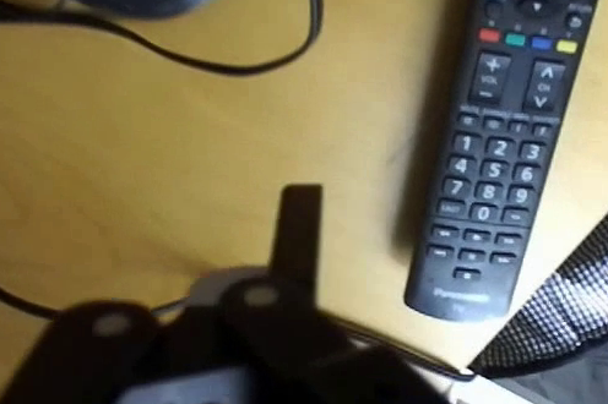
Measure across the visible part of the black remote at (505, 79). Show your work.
Actual span ~ 4.7 cm
Endpoints: (460, 68), (569, 96)
Span in pixels = sqrt((569 - 460)**2 + (96 - 68)**2) = 113 px
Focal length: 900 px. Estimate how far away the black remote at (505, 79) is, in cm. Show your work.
Depth = focal length * actual span / span in pixels = 900 * 4.7 / 113 = 37.4 cm
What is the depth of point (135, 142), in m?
0.392
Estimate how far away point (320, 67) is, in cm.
38.3
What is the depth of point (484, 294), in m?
0.408
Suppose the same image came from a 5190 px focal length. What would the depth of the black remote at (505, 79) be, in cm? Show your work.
Depth = focal length * actual span / span in pixels = 5190 * 4.7 / 113 = 215.9 cm
